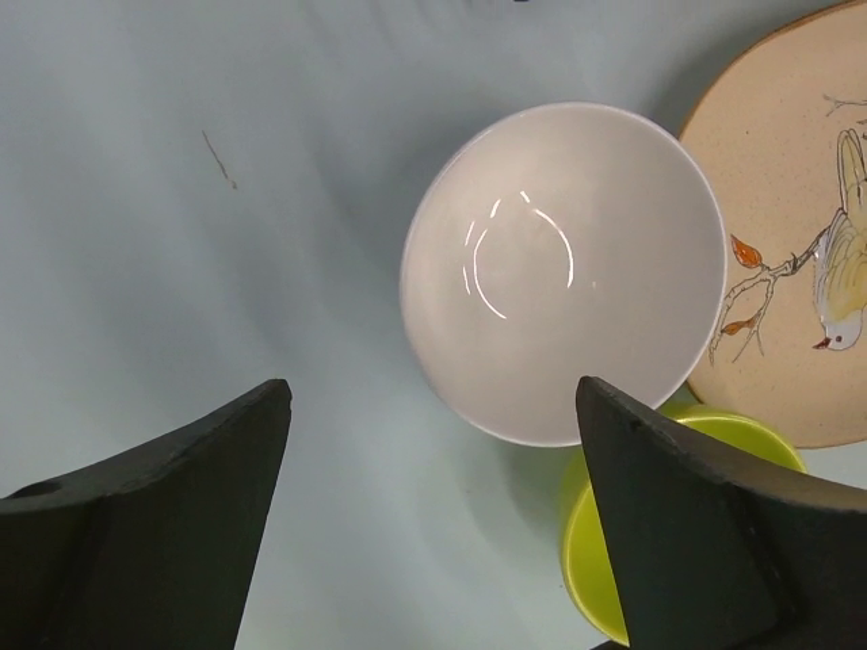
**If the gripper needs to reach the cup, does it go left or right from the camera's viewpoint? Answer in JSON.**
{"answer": "right"}

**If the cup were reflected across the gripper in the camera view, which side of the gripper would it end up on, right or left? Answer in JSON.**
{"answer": "left"}

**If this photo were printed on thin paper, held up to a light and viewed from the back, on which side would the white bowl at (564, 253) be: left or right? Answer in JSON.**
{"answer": "left"}

